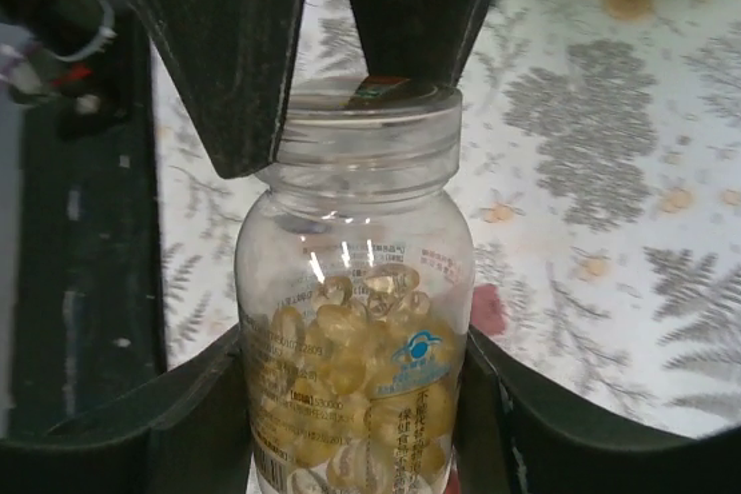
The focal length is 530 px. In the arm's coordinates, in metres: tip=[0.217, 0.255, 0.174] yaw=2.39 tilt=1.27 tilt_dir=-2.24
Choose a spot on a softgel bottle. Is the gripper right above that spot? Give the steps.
Softgel bottle: at (355, 247)
Spot straight below the gripper: (356, 328)
Error right in the image ≈ 0.016 m
Error up in the image ≈ -0.001 m
Image right, in the arm's axes = (cos(yaw), sin(yaw)) = (cos(2.39), sin(2.39)) = (-0.731, 0.683)
Image up, in the arm's axes = (-sin(yaw), cos(yaw)) = (-0.683, -0.731)
Move = error right × image right + error up × image up = 0.016 × (-0.731, 0.683) + (-0.001) × (-0.683, -0.731) = (-0.011, 0.012) m
Goal = tip + move = (0.217, 0.255) + (-0.011, 0.012) = (0.206, 0.267) m
Distance to move = √((-0.011)² + 0.012²) = 0.016 m
Lined up (within 0.02 m)? 0.016 < 0.02, so yes
